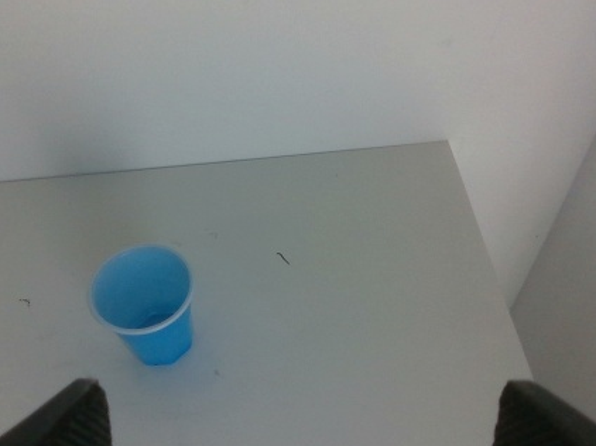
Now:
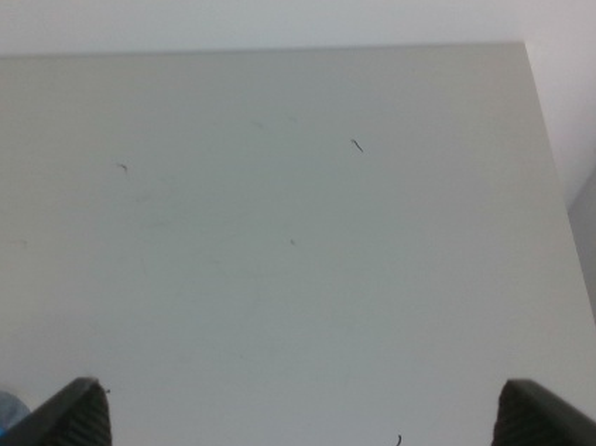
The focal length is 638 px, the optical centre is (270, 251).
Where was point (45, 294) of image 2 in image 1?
out of view
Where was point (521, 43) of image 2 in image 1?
[445, 141]
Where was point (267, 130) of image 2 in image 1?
[186, 249]
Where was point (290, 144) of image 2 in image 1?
[210, 263]
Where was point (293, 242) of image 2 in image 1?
[215, 376]
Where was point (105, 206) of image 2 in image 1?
[4, 349]
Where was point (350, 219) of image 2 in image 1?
[278, 345]
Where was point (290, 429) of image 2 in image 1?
out of view
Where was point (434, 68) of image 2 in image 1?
[358, 172]
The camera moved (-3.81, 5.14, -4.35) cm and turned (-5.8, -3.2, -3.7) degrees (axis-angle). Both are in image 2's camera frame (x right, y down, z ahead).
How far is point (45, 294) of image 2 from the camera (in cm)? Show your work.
Match in image 1: out of view, so can't triangulate
Depth ≈ 52.0 cm
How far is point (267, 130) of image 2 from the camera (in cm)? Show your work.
Match in image 1: (186, 249)
Lens distortion: small
With the camera's turn undone = (186, 249) rotated by (5.8, 3.2, 3.7) degrees = (224, 180)
Disparity in y = 180 - 130 = 50 px
Pixels from centre = 180 - 251 = -71 px
Depth = (focal length × move down - pixels from centre × move ahead) / disparity = (638 × 5.14 - (-71) × (-4.35)) / 50 = (3279.32 - 308.85) / 50 = 2970.47 / 50 = 59.4 cm
